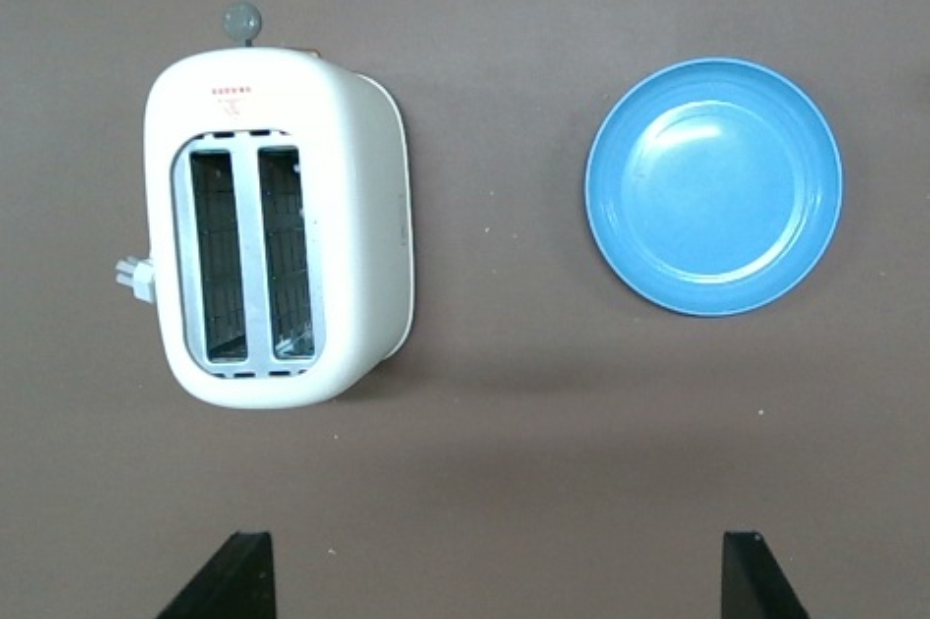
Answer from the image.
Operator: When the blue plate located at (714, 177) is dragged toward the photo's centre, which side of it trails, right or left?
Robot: right
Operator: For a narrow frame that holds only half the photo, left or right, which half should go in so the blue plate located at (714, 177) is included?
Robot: right
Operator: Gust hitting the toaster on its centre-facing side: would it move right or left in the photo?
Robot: left
